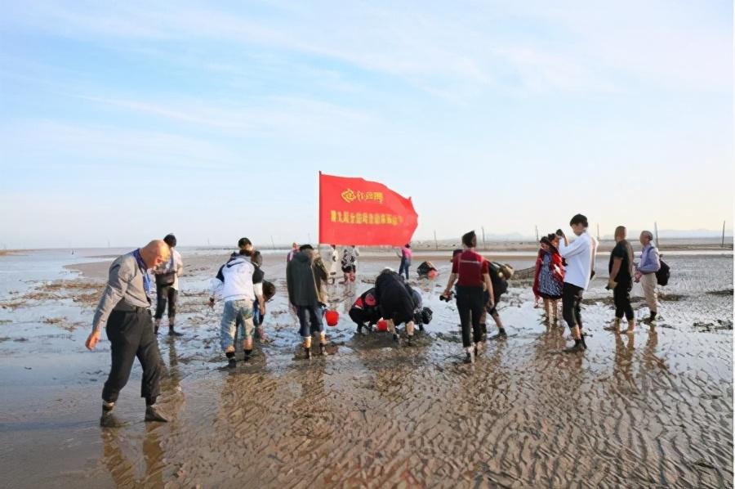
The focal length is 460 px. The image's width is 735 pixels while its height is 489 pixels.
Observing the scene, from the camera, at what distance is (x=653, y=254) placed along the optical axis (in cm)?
843

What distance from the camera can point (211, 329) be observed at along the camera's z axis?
9203 mm

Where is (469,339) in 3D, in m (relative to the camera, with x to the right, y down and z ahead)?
(1.43, 1.33, 6.43)

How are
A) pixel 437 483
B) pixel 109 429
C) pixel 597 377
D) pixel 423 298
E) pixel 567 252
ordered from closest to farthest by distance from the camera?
pixel 437 483 < pixel 109 429 < pixel 597 377 < pixel 567 252 < pixel 423 298

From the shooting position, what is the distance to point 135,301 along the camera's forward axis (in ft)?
14.7

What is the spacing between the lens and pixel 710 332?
781cm

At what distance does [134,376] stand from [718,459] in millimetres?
6401

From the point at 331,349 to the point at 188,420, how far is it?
3105 mm

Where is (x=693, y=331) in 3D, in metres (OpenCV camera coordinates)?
(5.56, 1.48, 7.88)

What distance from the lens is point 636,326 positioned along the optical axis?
8.39 metres

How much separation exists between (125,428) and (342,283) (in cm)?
1322

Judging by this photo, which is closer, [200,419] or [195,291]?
[200,419]

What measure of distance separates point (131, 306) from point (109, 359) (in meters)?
3.19

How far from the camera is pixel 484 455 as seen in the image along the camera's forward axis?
3684mm

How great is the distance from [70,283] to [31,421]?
18303 mm

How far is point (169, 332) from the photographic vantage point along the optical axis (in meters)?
8.64

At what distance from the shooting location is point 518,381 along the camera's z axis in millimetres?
5516

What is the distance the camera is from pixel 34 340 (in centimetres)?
830

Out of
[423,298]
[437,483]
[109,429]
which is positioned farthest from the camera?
[423,298]

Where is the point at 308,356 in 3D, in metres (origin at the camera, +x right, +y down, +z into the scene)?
(-0.88, 1.66, 6.89)

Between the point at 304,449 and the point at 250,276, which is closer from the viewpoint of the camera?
the point at 304,449

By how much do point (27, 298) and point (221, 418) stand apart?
1329 centimetres

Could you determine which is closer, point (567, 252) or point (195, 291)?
point (567, 252)
